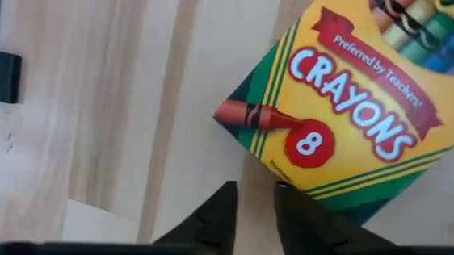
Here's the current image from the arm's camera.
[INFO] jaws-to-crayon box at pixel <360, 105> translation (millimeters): 31 right, 39 up, 13 back
